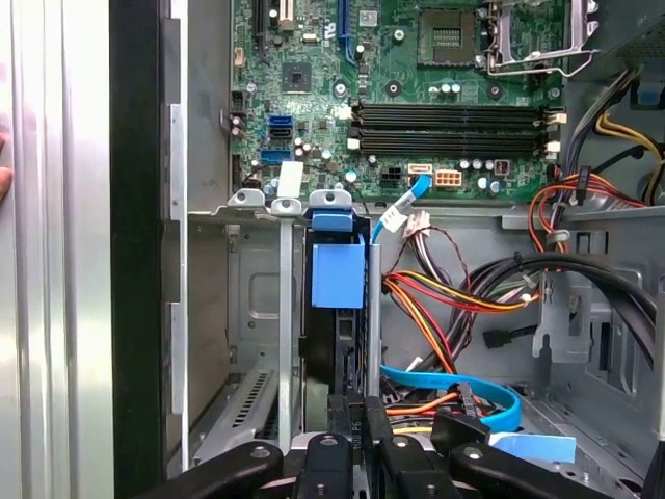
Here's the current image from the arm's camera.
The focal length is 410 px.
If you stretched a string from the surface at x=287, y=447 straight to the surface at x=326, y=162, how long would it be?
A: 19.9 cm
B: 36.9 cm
A
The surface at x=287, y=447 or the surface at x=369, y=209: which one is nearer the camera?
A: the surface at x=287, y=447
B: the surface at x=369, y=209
A
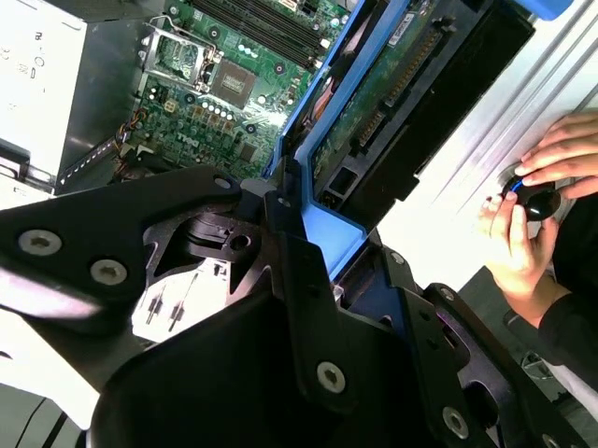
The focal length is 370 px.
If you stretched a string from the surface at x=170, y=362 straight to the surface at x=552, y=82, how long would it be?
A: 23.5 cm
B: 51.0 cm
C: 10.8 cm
B
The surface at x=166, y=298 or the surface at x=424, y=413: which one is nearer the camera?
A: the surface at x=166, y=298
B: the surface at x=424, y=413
B
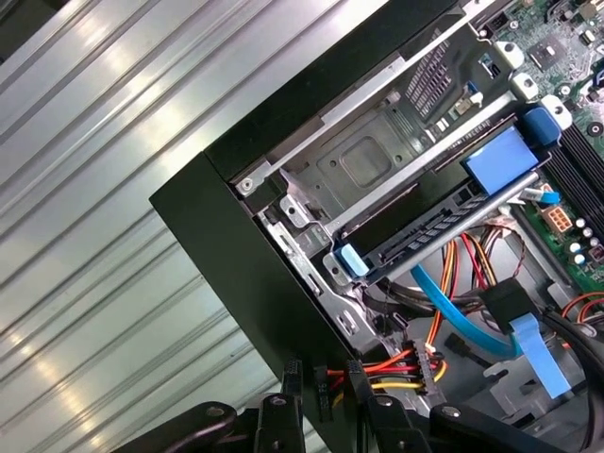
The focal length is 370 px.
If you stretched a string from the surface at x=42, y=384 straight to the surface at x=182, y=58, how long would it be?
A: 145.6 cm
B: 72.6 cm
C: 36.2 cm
C
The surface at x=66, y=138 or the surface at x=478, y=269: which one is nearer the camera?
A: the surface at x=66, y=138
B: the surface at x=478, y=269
B
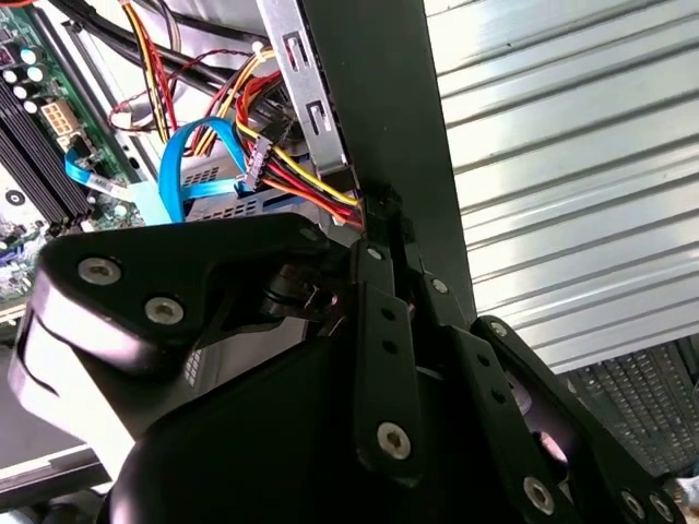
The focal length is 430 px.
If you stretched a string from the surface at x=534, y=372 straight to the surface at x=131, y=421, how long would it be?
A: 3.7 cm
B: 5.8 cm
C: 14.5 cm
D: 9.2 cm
D
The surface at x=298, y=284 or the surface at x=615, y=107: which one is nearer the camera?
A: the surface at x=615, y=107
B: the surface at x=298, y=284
B
